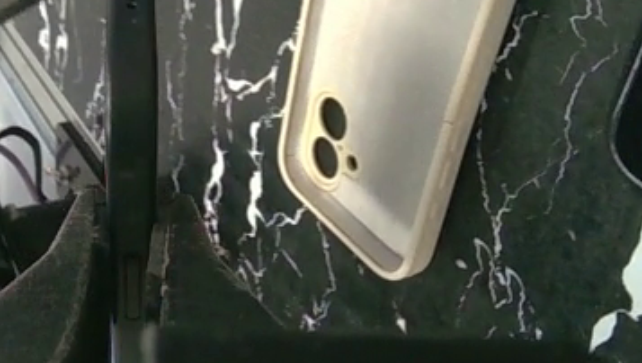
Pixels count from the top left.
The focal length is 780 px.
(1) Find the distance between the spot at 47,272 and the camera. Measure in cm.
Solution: 9.7 centimeters
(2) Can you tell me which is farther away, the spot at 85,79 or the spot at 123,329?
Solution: the spot at 85,79
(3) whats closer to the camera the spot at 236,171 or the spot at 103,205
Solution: the spot at 103,205
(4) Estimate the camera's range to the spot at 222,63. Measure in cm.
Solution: 35.7 centimeters
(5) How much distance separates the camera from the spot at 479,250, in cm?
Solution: 25.4 centimeters
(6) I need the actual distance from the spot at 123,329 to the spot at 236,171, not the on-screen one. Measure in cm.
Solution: 25.9 centimeters
